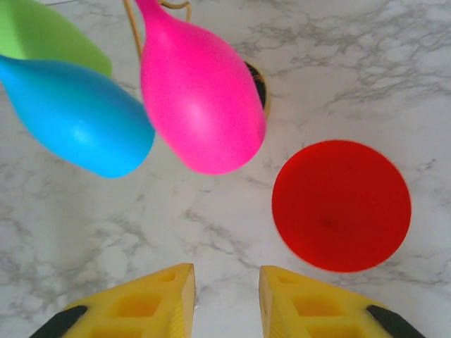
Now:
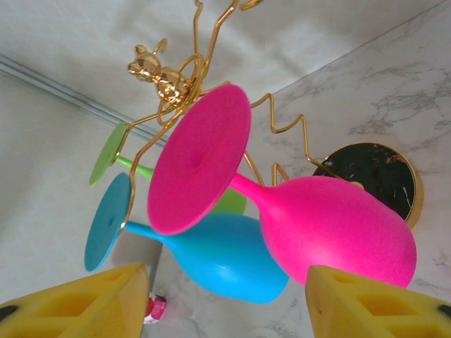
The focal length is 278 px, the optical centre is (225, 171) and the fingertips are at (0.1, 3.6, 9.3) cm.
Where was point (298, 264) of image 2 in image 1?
[171, 117]
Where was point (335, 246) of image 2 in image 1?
[211, 103]
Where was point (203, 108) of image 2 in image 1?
out of view
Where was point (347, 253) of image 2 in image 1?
[219, 113]
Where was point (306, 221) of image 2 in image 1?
[192, 66]
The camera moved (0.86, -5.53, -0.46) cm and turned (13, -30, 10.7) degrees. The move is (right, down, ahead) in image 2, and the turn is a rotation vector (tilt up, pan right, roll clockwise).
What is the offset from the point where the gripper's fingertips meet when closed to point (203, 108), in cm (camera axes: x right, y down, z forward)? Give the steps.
Match in image 1: out of view, so can't triangulate
Estimated depth ~ 13.8 cm
Right of the camera = (x - centre x) * depth / focal length = (203 - 225) * 13.8 / 278 = -1.1 cm
Down from the camera = (y - centre y) * depth / focal length = (108 - 171) * 13.8 / 278 = -3.1 cm
Offset = (right, down, depth) - fingertips = (-1.1, -3.1, 13.8) - (0.1, 3.6, 9.3) = (-1.2, -6.7, 4.5) cm
Between the fingers? no
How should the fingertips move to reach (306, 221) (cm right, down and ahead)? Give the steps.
Match in image 1: (192, 66)
Lens distortion: small
With the camera's turn undone = (192, 66) rotated by (-13, 30, -10.7) degrees = (328, 124)
Disparity in y = 124 - 221 = -97 px
Pixels from centre = 124 - 171 = -47 px
Depth = (focal length * move down - pixels from centre * move ahead) / disparity = (278 * (-5.53) - (-47) * (-0.46)) / (-97) = (-1537.34 - 21.62) / (-97) = -1558.96 / (-97) = 16.1 cm
Right of the camera = (x - centre x) * depth / focal length = (306 - 225) * 16.1 / 278 = 4.7 cm
Down from the camera = (y - centre y) * depth / focal length = (221 - 171) * 16.1 / 278 = 2.9 cm
Offset = (right, down, depth) - fingertips = (4.7, 2.9, 16.1) - (0.1, 3.6, 9.3) = (4.6, -0.7, 6.8) cm
Between the fingers? no
